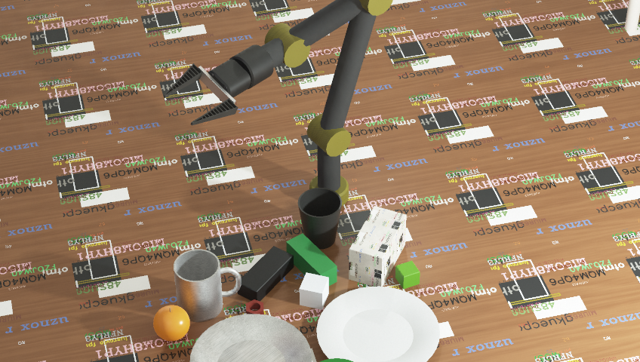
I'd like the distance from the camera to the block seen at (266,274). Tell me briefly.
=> 2.69 m.
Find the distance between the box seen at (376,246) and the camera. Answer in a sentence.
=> The depth is 2.67 m.
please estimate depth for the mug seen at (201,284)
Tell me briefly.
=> About 2.58 m from the camera.
